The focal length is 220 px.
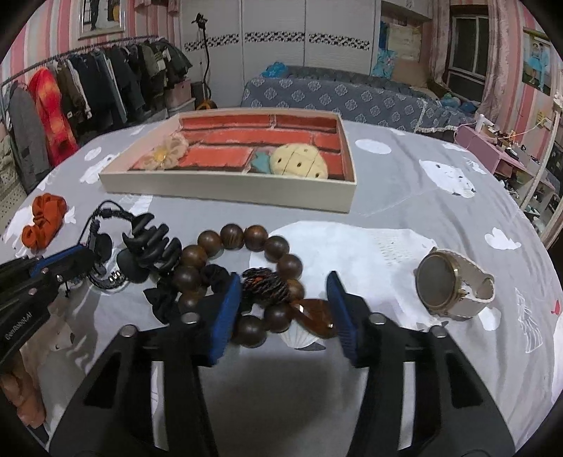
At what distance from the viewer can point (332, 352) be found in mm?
113

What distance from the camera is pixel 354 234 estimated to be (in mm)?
184

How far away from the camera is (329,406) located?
8.6cm

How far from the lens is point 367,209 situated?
0.683 feet

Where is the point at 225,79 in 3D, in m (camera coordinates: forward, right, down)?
(2.768, -0.869, -2.253)

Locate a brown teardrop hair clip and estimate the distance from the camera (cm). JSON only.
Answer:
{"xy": [312, 316], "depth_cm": 12.1}

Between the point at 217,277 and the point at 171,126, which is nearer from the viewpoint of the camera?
the point at 217,277

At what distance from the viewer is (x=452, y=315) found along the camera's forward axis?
0.114m

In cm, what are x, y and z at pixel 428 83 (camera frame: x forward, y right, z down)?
(220.8, 223.9, -212.8)

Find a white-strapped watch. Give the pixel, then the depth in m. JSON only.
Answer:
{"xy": [454, 288], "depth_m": 0.106}

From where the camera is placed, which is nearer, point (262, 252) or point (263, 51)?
point (262, 252)

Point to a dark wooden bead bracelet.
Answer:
(246, 235)

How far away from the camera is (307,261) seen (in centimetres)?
16.4

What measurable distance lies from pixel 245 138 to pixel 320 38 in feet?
10.665

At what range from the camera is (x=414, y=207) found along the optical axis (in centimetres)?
20.8

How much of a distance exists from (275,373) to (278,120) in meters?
0.388

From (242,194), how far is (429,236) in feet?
0.624

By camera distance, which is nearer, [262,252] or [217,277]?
[217,277]

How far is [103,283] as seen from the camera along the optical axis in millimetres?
133

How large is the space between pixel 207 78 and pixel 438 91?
3.485 metres
